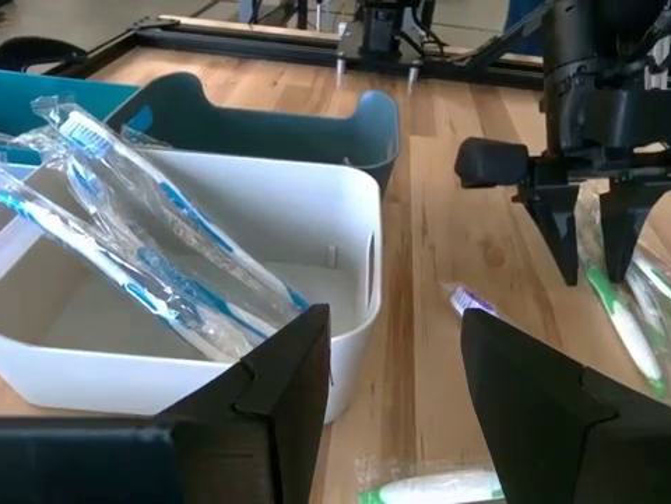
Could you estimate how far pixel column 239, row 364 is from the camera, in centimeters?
Approximately 7.5 centimeters.
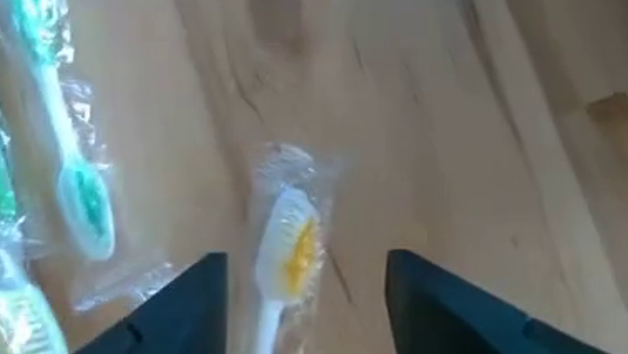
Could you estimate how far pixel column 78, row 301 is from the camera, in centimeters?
Approximately 15.8 centimeters.
